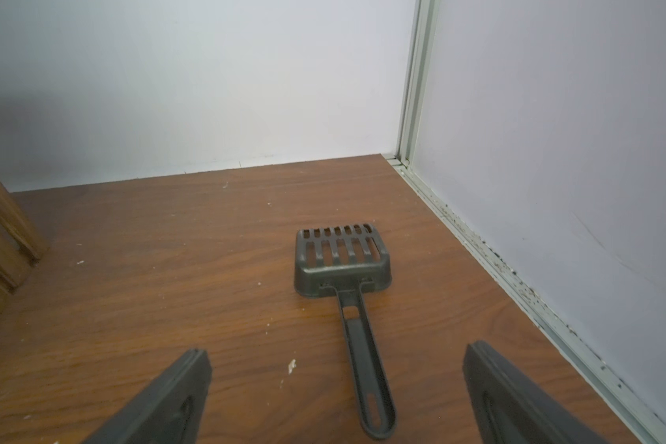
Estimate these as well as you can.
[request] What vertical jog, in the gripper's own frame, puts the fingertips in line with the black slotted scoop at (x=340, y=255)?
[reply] 68 millimetres down
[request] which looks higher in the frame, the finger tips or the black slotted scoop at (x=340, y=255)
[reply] the black slotted scoop at (x=340, y=255)
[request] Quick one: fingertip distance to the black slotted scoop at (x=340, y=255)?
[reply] approx. 169 millimetres
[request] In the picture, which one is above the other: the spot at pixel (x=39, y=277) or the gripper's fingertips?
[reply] the spot at pixel (x=39, y=277)
